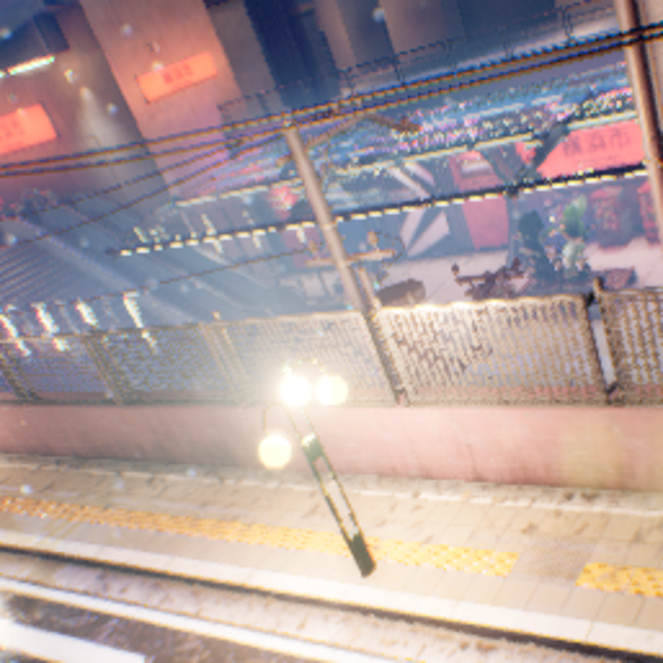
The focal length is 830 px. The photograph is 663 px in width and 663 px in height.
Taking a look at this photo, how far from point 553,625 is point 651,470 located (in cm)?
192

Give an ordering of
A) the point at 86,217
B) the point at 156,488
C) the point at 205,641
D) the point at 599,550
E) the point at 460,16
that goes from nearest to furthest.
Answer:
the point at 599,550 < the point at 205,641 < the point at 156,488 < the point at 86,217 < the point at 460,16

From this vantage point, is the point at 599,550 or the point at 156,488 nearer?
the point at 599,550

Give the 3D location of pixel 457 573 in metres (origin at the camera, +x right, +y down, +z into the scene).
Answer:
(1.27, 2.42, 7.82)

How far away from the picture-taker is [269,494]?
10.8 meters

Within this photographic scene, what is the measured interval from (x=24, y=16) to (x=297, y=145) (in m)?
27.8

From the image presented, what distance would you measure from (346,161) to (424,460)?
16.7 m

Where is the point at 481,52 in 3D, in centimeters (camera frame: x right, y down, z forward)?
(933, -1623, 5048)

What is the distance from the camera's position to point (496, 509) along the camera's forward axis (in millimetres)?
8533

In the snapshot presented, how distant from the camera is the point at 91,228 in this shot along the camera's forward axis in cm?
3940

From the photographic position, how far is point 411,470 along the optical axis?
9.63m

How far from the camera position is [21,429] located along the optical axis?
14.8 metres

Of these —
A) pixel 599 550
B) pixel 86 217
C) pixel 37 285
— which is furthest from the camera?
pixel 86 217

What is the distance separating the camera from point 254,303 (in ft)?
127

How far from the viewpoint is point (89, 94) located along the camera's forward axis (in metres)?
38.9

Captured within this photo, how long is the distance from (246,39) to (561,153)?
22.1m

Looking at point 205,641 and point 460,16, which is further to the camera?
point 460,16

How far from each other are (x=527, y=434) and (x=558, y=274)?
19657mm

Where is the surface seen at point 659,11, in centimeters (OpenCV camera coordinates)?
(295, -280, 732)

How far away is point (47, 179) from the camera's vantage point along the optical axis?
4368 cm

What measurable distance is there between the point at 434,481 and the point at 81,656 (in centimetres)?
441

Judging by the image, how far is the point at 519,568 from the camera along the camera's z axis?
753cm

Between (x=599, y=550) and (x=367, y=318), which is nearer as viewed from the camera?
(x=599, y=550)
